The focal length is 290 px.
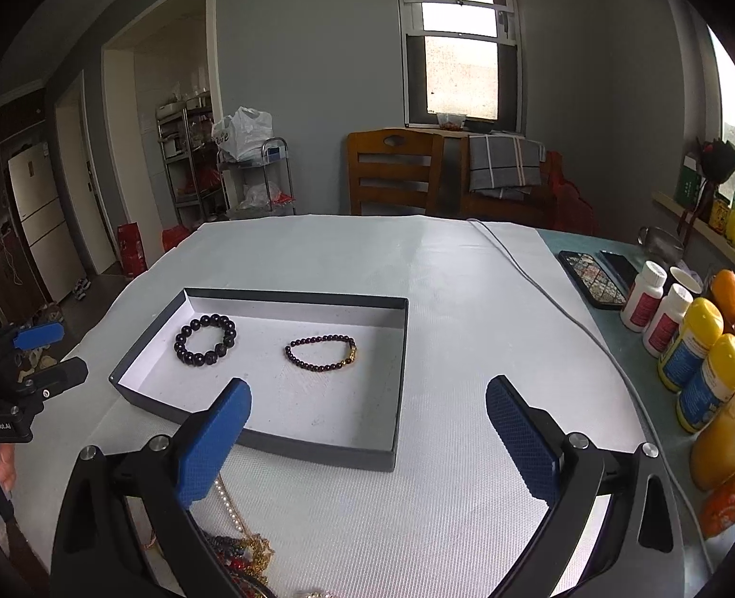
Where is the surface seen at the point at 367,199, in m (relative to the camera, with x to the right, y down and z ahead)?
(-0.002, -0.439, 1.248)

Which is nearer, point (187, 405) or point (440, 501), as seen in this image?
point (440, 501)

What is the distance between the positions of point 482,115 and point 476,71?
0.221m

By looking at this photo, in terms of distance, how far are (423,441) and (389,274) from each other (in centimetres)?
25.3

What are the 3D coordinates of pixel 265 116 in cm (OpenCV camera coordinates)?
(-42.7, -76.9, 100.7)

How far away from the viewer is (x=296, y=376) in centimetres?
27.3

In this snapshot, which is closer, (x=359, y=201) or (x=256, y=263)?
(x=256, y=263)

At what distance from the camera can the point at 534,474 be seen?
65 mm

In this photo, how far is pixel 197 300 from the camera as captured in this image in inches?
13.70

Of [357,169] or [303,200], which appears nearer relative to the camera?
[357,169]

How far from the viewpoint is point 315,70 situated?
3.246 feet

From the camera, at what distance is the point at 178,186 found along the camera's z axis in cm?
209.2

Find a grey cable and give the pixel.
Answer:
(550, 293)

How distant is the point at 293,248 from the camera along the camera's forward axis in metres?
0.504

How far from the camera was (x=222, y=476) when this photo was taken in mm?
186

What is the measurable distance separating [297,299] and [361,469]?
0.641 feet

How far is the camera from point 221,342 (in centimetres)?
29.1

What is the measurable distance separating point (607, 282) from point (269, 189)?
1244mm
